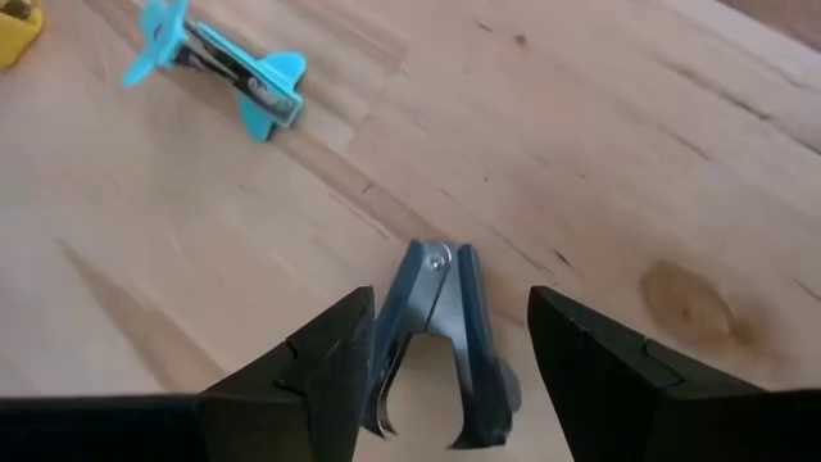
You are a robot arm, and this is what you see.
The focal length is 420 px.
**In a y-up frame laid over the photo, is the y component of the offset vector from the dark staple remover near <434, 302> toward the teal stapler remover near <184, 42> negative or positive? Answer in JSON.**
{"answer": "positive"}

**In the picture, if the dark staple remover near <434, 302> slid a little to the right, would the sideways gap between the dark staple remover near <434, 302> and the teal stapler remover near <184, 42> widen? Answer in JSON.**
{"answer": "yes"}

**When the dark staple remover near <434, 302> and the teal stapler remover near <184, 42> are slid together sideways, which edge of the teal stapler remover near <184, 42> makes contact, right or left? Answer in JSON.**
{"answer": "right"}

